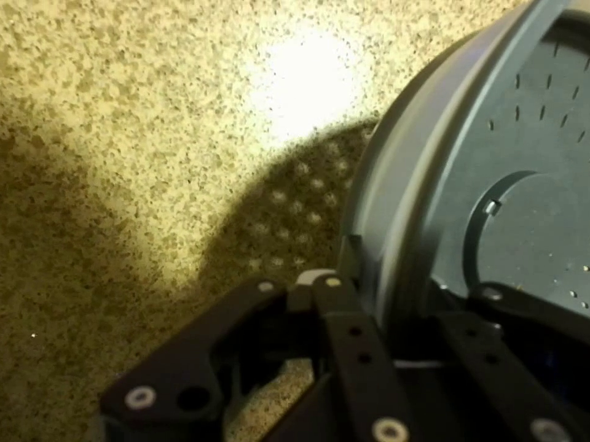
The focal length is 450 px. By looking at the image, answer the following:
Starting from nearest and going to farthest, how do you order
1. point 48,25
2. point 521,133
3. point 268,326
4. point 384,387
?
point 384,387, point 268,326, point 521,133, point 48,25

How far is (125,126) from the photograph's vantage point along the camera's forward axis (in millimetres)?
301

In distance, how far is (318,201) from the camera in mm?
332

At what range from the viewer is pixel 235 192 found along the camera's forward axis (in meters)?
0.319

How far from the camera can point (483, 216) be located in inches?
7.29

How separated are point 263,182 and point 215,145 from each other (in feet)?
0.138

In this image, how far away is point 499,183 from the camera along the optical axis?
0.613ft

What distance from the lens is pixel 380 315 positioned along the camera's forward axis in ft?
0.420

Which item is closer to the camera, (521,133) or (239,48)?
(521,133)

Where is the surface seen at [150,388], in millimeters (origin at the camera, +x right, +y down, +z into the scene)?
(-28, 32, 86)

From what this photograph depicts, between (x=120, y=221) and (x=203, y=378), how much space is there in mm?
241

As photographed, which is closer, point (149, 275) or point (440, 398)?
point (440, 398)

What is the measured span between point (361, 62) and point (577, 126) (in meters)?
0.170

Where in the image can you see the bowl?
[549, 215]

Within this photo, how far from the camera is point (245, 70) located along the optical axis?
0.313 metres

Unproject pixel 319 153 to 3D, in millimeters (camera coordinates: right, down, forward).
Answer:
(18, -49, 328)

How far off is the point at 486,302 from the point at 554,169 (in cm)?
10.6

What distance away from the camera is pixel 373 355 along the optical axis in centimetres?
9.1
